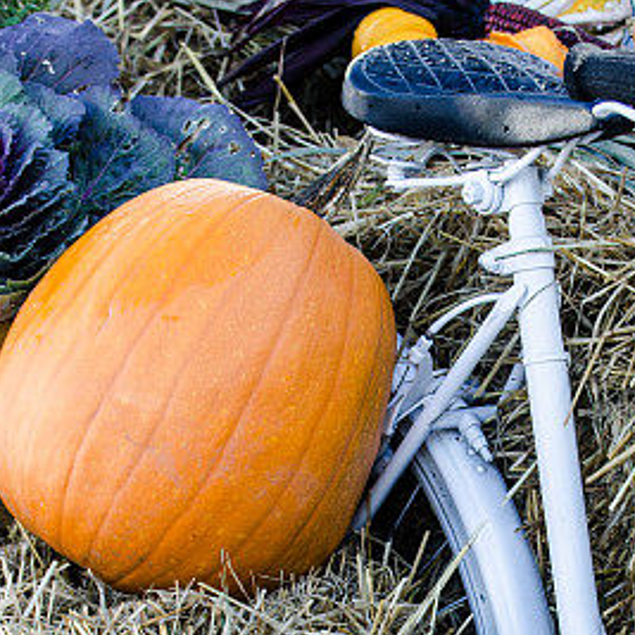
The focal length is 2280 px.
From the lens, the orange pumpkin in background @ (193, 393) is about 191cm away.
The z-distance from the camera to the spot at (51, 415) is 193cm.
The spot at (536, 624) is at a depth of 196cm.
The spot at (155, 353) lies at roughly 191cm from the camera.
Measured from the camera, the spot at (393, 236) is 224cm away.
Measured in 3D, the distance from the spot at (393, 236) to the orange pumpkin in background @ (193, 393) is 41cm.
